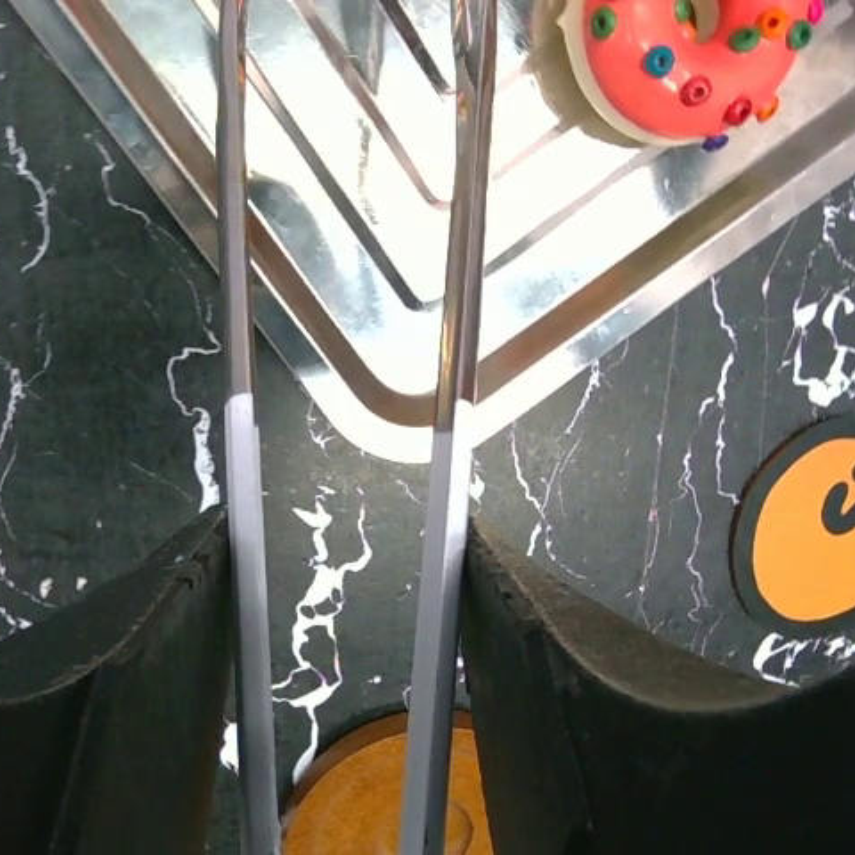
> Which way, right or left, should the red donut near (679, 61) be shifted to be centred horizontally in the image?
left
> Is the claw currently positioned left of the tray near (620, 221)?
yes
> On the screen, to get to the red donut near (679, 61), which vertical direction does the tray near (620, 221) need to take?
up
